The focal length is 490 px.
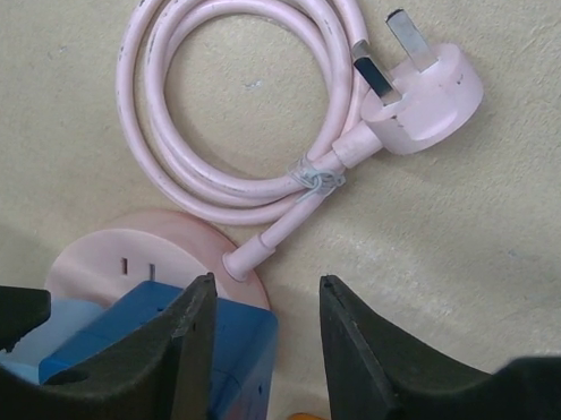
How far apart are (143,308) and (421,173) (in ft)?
0.37

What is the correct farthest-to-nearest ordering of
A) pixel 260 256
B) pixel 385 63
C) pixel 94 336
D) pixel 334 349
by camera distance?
pixel 260 256 → pixel 385 63 → pixel 94 336 → pixel 334 349

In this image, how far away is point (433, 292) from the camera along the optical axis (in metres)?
0.20

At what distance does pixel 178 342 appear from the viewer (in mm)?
94

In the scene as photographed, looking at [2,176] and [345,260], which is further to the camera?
[2,176]

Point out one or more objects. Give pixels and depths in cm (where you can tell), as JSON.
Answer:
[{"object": "pale pink cable", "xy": [240, 77]}, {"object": "matching pink plug", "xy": [426, 95], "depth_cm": 15.8}]

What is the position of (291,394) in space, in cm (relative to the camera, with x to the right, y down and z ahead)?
(0.5, 8.5, 22.6)

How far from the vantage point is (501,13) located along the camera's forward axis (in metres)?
0.16

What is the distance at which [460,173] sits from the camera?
18.1 cm

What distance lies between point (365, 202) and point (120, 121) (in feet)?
0.36

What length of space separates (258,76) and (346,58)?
3.5cm

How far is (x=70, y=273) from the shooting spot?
0.688 feet

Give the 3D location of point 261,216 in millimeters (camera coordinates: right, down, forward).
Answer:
(-8, 3, 206)

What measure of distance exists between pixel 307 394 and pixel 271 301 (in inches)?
1.85

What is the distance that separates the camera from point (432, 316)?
0.20 meters

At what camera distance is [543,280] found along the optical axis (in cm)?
18.2

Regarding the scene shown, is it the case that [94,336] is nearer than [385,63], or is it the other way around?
[94,336]

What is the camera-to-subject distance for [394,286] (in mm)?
199
